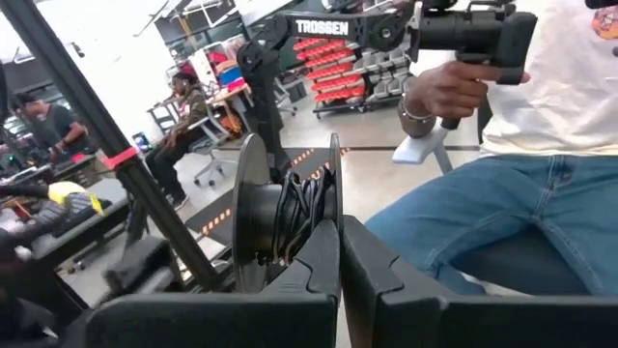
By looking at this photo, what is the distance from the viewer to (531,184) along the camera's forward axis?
71.5 cm

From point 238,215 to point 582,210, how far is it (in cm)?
78.4

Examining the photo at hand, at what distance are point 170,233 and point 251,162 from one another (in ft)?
1.729

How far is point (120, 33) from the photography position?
452.5 centimetres

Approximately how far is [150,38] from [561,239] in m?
5.502

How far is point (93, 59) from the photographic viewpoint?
4.405 meters

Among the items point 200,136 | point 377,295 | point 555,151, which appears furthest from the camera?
point 200,136

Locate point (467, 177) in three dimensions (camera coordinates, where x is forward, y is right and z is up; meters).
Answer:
(0.745, 0.373, -0.001)

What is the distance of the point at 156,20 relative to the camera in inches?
186.87

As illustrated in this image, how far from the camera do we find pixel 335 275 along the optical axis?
65 mm

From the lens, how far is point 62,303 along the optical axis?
2.770 feet

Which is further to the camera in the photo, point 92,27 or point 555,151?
point 92,27

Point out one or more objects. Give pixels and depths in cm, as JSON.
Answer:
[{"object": "seated person", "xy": [502, 193], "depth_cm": 71.5}, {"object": "black spool", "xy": [285, 217], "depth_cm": 12.5}]

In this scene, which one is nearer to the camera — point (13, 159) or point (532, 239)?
point (532, 239)

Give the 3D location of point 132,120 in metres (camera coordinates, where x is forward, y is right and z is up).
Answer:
(4.671, -2.687, 0.850)

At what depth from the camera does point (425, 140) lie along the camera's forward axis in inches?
34.75

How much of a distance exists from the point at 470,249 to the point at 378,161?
1819mm

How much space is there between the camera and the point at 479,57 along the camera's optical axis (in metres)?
0.413
